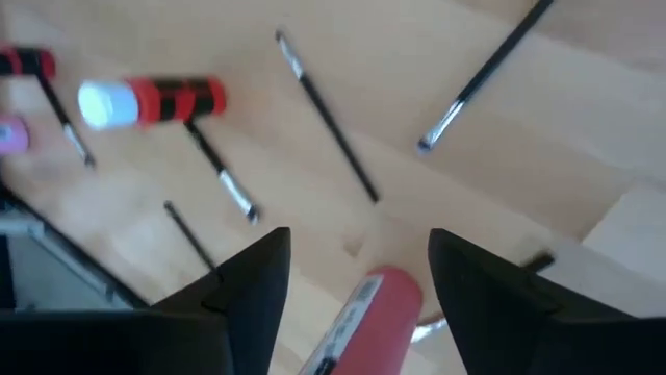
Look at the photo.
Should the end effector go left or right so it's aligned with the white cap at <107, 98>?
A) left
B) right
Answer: A
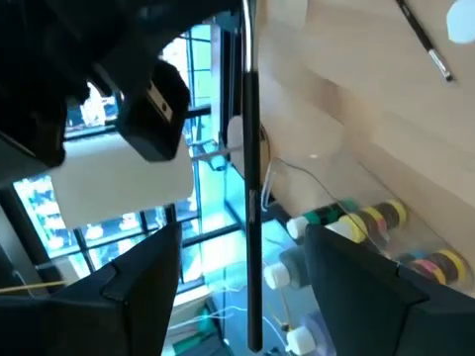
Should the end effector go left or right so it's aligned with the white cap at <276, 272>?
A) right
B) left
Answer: A
